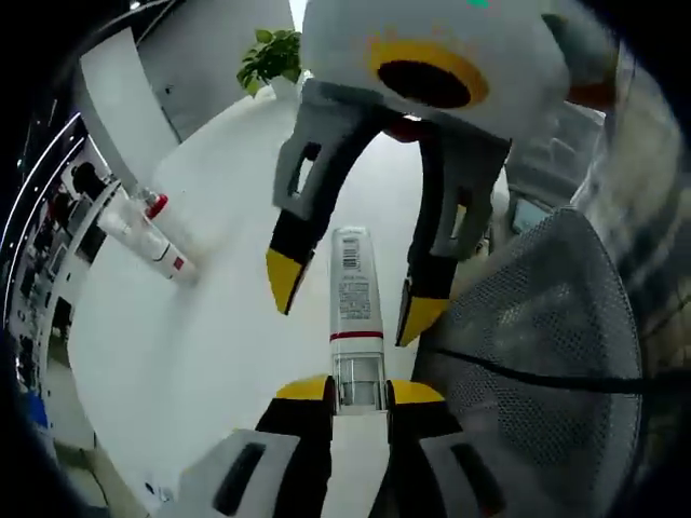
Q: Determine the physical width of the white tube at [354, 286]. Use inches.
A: I'd estimate 1.0 in.
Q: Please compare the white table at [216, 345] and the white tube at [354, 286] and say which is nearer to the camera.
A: The white tube, I think.
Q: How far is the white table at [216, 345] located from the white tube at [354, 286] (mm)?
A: About 225 mm.
